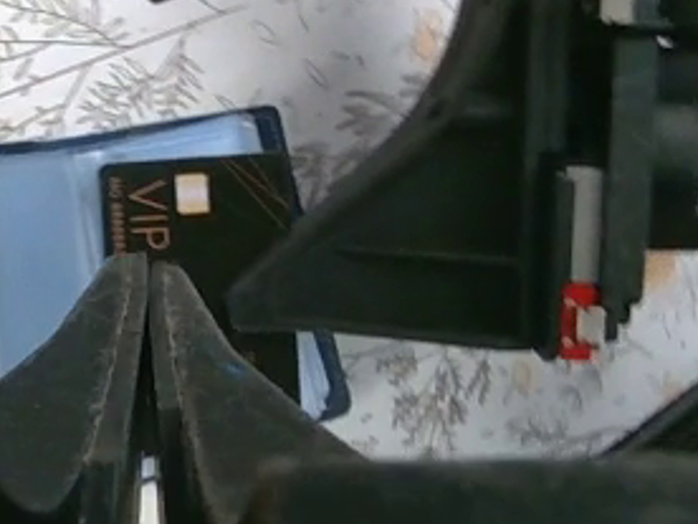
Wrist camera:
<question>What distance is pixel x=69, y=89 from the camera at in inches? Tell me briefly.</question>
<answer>About 11.2 inches.</answer>
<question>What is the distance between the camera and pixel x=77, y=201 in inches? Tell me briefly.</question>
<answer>It's about 10.5 inches away.</answer>
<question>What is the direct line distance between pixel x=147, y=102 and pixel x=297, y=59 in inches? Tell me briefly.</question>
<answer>My estimate is 2.5 inches.</answer>
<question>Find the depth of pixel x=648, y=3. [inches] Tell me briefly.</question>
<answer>Estimated at 9.6 inches.</answer>
